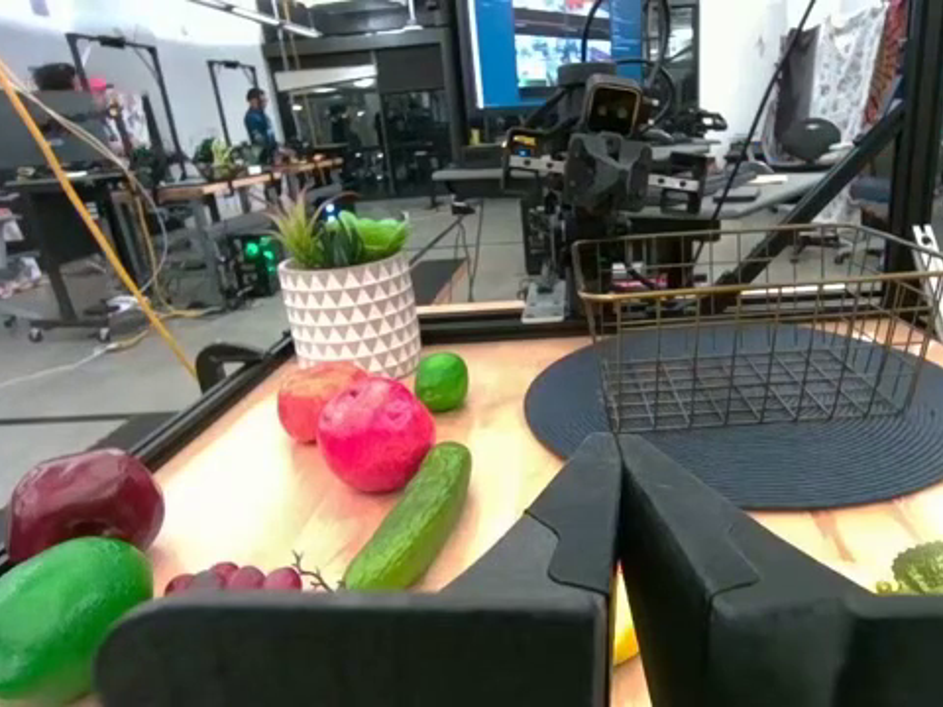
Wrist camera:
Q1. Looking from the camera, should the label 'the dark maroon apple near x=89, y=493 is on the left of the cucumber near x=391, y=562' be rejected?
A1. No

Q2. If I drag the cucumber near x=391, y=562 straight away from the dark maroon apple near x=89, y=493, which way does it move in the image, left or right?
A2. Right

